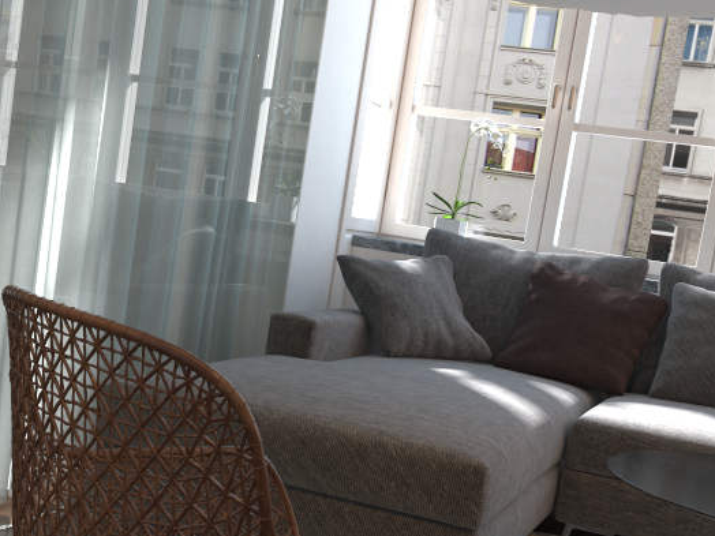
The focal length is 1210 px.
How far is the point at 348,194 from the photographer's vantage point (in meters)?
4.81

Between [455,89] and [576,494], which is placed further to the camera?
[455,89]

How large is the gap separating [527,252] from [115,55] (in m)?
1.93

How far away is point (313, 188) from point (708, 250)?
5.23 feet

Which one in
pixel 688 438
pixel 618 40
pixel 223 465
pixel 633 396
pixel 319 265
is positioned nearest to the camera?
pixel 223 465

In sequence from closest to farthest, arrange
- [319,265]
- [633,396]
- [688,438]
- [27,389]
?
[27,389], [688,438], [633,396], [319,265]

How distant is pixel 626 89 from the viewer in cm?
6035

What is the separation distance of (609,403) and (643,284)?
0.70 m

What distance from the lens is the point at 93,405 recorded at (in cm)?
321

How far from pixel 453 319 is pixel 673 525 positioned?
114 cm

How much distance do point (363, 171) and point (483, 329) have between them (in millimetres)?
31640

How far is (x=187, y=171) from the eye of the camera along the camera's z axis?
3530 mm

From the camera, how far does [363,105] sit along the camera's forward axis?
481 centimetres

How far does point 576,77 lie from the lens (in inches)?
197

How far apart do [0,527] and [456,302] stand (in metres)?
1.96

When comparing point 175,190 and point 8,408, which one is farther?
point 175,190

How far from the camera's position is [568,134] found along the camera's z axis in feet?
16.4

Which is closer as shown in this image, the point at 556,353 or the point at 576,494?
the point at 576,494

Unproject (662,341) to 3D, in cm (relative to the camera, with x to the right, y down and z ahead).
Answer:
(105, 26, 420)

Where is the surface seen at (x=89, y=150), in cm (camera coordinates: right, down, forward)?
(-67, -29, 302)

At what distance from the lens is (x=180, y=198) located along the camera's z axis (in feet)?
11.5

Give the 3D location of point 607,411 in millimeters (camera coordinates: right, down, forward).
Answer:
(743, 427, 3598)

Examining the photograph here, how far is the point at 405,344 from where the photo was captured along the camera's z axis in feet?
13.3
